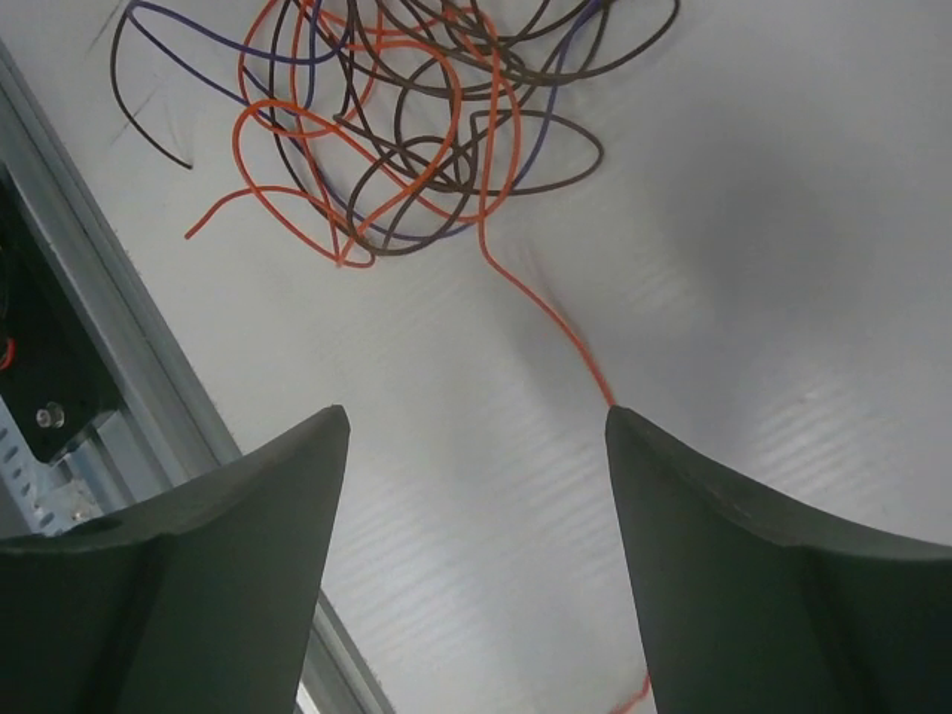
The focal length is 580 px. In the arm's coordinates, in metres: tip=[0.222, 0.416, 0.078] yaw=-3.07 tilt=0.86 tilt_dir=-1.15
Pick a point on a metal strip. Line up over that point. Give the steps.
Metal strip: pixel (173, 412)
Spot straight below the gripper: (545, 397)
Offset right in the picture ≈ -0.187 m
Offset up in the picture ≈ -0.017 m
Picture right, in the arm's axes = (cos(yaw), sin(yaw)) = (cos(-3.07), sin(-3.07)) = (-0.997, -0.072)
Picture up, in the arm's axes = (-sin(yaw), cos(yaw)) = (0.072, -0.997)
Move = offset right × picture right + offset up × picture up = -0.187 × (-0.997, -0.072) + (-0.017) × (0.072, -0.997) = (0.185, 0.030) m
New position = tip + move = (0.222, 0.416) + (0.185, 0.030) = (0.407, 0.446) m
Length of the move = √(0.185² + 0.030²) = 0.187 m
Lined up to begin with (within 0.02 m)? 0.187 ≥ 0.02, so no
